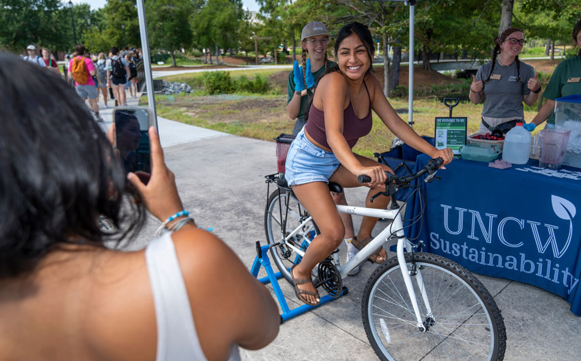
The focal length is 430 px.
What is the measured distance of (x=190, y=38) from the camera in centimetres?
5118

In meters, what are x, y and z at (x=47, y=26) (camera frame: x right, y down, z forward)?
(-25.10, -15.93, 45.59)

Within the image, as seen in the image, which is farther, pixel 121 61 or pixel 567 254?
pixel 121 61

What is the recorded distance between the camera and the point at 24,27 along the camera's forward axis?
1743 inches

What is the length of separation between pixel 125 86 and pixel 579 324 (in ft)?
45.2

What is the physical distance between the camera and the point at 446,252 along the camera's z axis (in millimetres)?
3628

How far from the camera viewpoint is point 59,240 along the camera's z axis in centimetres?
72

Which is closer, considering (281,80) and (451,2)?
(451,2)

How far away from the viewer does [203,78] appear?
23909 mm

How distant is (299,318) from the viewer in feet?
10.2

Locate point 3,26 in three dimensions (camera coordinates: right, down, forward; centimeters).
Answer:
(-2829, -1521, 4361)

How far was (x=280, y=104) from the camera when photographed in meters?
16.2

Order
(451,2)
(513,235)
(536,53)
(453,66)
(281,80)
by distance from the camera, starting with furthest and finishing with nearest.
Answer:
(536,53)
(453,66)
(281,80)
(451,2)
(513,235)

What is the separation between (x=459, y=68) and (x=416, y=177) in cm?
3627

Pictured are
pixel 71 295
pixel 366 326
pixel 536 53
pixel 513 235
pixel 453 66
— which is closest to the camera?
pixel 71 295

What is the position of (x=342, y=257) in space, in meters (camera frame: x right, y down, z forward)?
(0.48, 0.72, 4.01)

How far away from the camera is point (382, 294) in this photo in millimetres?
3191

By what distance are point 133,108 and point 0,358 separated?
2.02ft

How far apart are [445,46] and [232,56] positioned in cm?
4850

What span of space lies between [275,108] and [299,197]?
1262cm

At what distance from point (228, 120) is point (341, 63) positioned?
1019 centimetres

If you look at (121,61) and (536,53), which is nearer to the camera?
(121,61)

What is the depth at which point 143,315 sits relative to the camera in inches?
28.2
